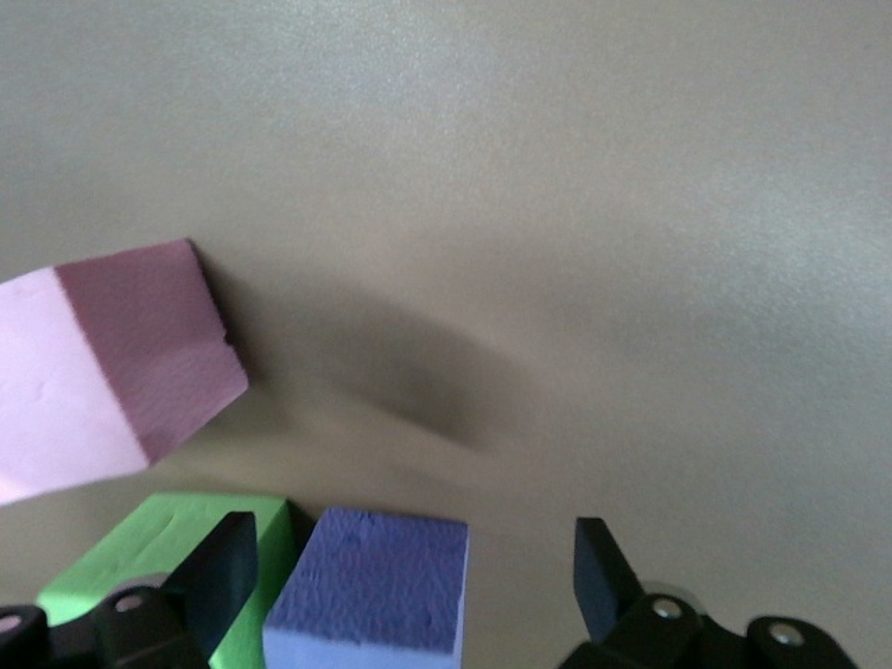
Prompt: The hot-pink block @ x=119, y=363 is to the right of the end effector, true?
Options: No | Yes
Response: No

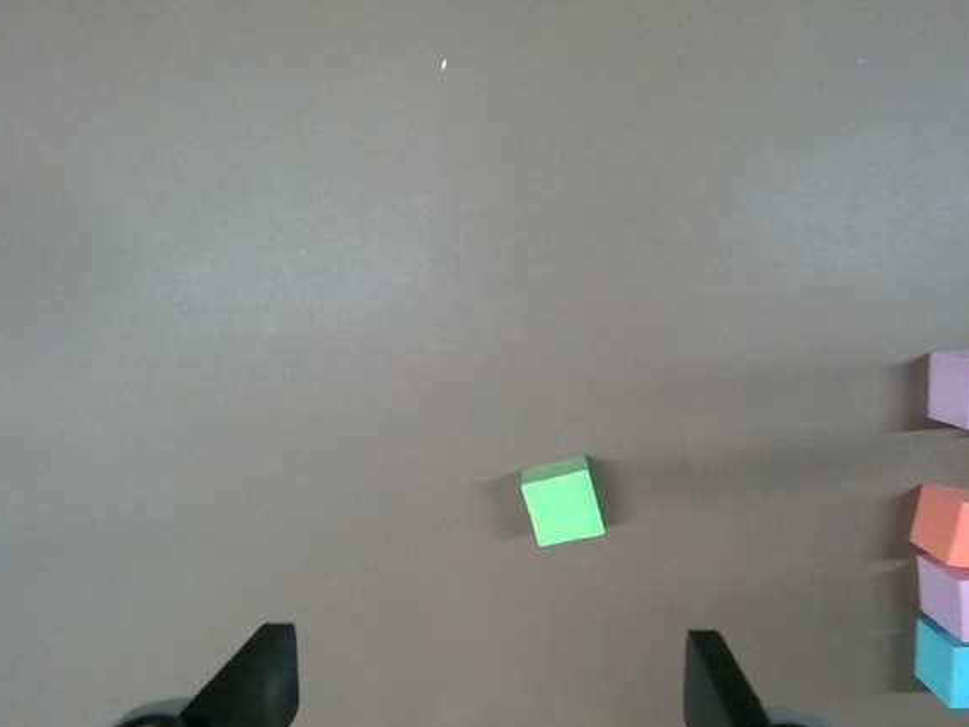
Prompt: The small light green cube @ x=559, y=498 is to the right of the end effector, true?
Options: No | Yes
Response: Yes

